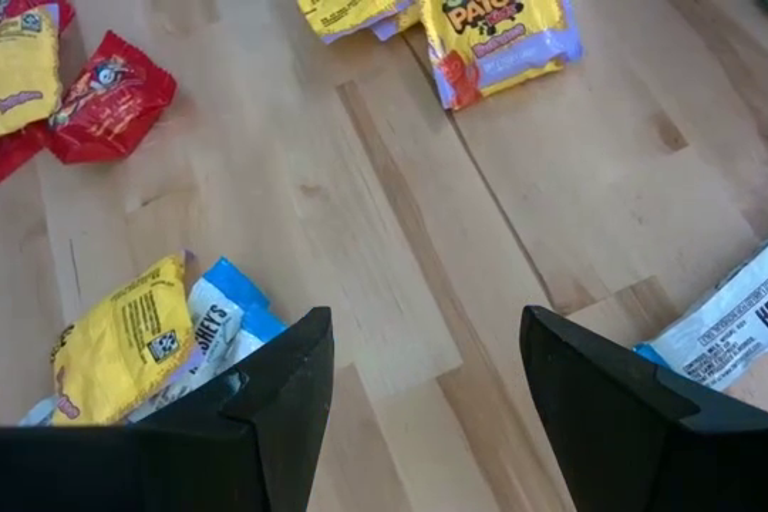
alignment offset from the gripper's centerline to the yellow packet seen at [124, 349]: 12 cm to the left / 5 cm down
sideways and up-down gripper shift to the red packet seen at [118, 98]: 16 cm to the left / 5 cm up
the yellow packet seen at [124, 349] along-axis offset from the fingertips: 7 cm
